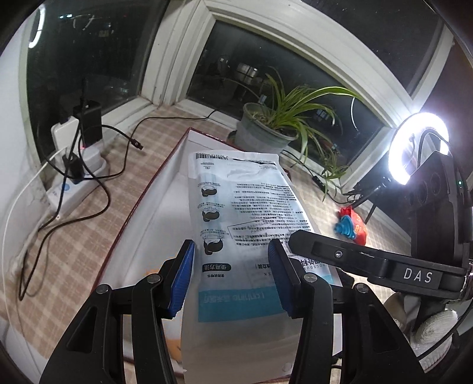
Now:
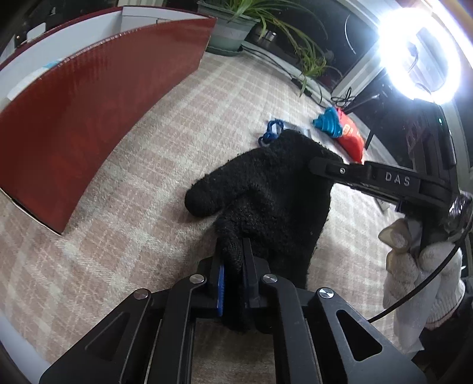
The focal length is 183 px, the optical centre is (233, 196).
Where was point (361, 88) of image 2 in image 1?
[365, 174]
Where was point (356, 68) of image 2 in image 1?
[361, 158]
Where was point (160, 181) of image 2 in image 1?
hidden
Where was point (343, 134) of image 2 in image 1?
[355, 234]
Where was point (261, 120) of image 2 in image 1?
hidden
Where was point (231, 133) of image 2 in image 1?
hidden
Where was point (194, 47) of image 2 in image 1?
hidden
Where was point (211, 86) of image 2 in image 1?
hidden
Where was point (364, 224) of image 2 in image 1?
hidden
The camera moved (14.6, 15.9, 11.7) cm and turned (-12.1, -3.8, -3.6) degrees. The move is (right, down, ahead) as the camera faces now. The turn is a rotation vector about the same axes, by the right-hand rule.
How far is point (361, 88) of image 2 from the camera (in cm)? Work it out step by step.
Match in image 1: (365, 174)
Lens distortion: too large to triangulate
Estimated depth ~ 35.8 cm
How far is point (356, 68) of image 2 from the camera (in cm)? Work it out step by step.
Match in image 1: (361, 158)
Lens distortion: too large to triangulate
Estimated depth ~ 33.7 cm
